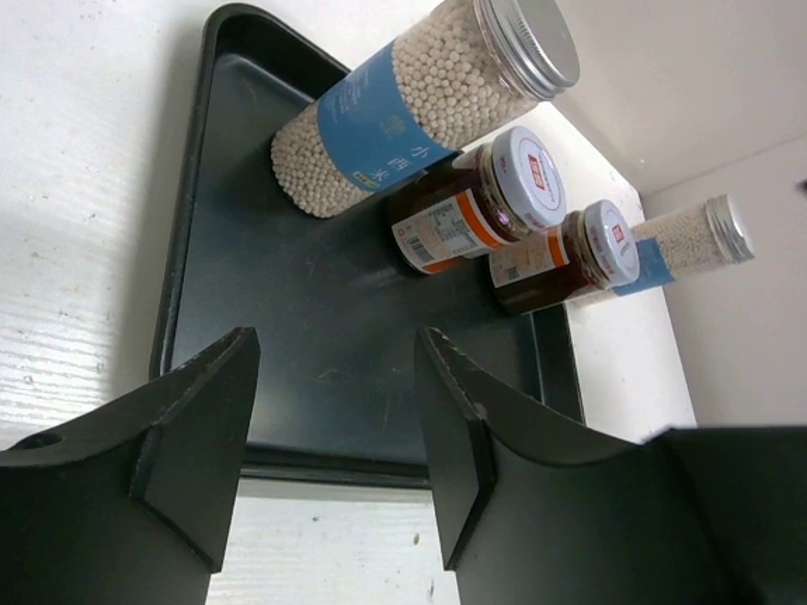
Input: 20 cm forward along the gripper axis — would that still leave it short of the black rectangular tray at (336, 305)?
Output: nope
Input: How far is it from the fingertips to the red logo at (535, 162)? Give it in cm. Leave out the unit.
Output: 21.3
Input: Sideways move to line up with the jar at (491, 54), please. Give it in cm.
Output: 6.0 right
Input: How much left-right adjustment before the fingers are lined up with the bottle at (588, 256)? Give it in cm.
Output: 16.5 right
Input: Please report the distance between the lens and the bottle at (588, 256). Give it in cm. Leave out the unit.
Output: 36.9
